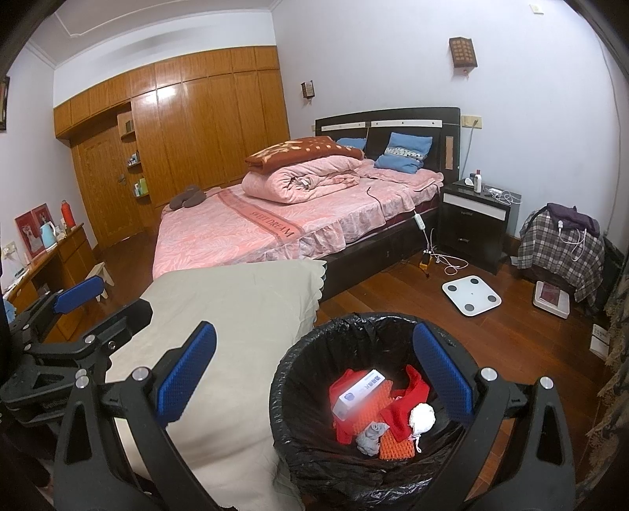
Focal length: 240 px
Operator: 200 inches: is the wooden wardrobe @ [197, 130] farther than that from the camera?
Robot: No.
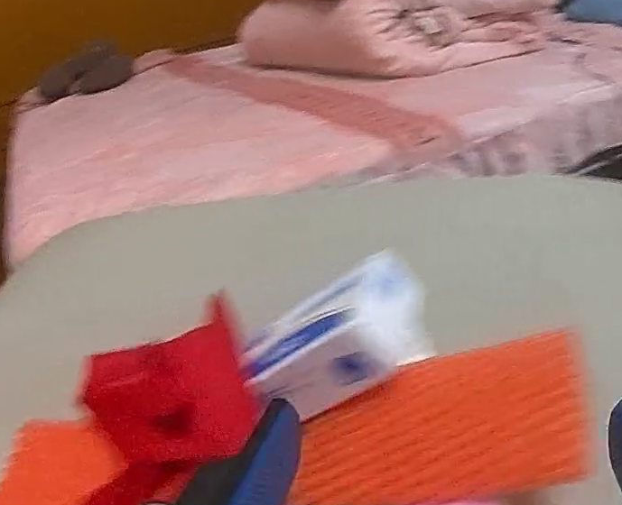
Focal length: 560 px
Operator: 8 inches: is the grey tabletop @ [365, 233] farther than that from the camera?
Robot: Yes.
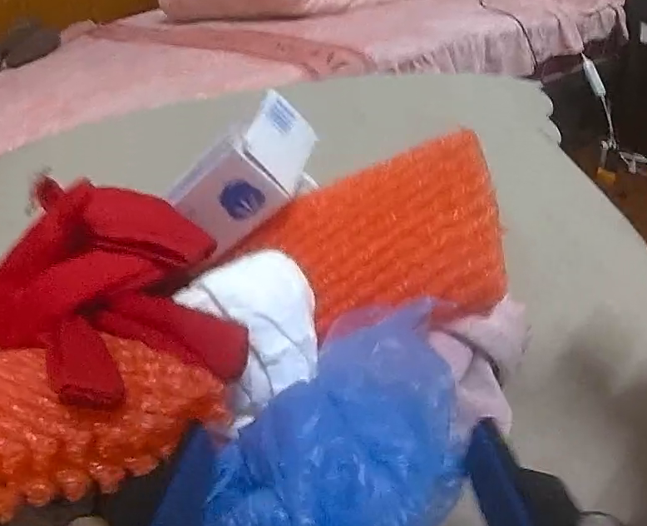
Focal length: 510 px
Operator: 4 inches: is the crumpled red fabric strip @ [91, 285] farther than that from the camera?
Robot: Yes.
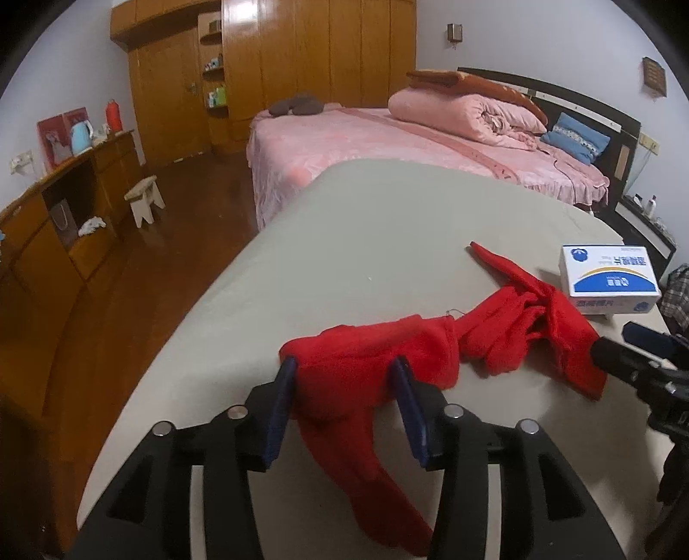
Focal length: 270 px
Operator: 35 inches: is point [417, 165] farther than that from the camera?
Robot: No.
